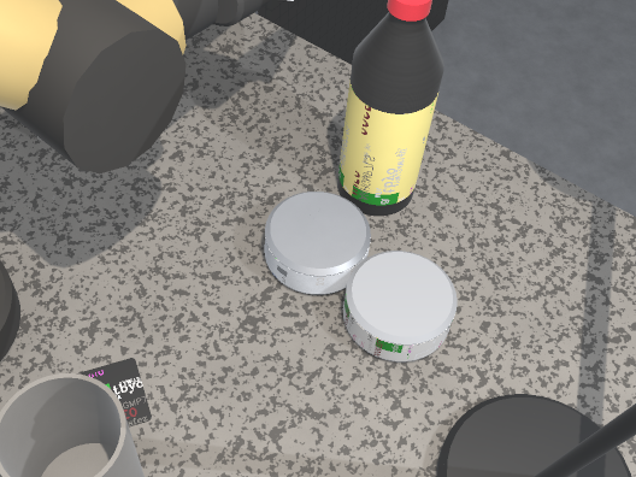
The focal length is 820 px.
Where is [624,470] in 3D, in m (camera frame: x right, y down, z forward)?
(0.212, 0.160, 0.565)

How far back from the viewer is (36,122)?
0.477 meters

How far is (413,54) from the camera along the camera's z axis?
0.584 m

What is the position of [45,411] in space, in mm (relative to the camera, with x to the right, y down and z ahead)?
(-172, 109, 508)

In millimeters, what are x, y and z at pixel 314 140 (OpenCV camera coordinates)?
(-3, -90, 758)

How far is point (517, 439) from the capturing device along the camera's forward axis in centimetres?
57.4

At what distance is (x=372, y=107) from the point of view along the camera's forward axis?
0.613 metres

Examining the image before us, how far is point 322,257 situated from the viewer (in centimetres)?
63.6

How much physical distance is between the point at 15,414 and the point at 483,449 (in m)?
0.312

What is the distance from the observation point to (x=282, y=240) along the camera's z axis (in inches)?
25.33

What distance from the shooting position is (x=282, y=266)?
638mm

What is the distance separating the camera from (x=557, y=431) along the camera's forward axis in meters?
0.579

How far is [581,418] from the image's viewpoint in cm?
58.6
